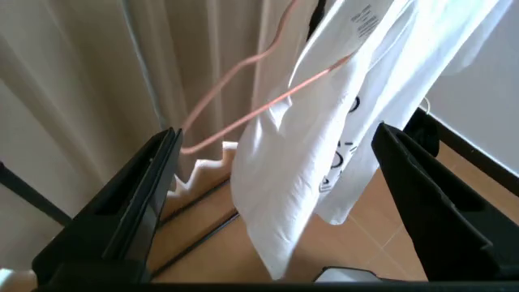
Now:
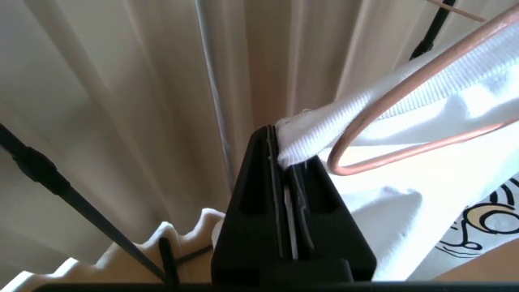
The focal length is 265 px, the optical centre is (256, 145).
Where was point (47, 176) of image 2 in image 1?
out of view
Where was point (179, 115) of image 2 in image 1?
[106, 94]
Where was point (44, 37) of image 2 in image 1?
out of view
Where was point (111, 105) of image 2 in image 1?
[28, 87]
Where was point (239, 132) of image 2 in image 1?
[171, 105]
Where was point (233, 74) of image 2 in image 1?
[156, 46]
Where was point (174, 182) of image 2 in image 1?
[111, 165]
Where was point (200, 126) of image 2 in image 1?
[131, 102]
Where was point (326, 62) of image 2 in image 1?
[243, 31]
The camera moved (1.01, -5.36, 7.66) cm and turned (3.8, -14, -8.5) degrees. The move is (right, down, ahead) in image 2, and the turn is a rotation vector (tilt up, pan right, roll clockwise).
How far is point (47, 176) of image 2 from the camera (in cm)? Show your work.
Match in image 1: out of view, so can't triangulate
Estimated depth ≈ 39.7 cm
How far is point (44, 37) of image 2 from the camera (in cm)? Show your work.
Match in image 1: out of view, so can't triangulate
Estimated depth ≈ 45.2 cm
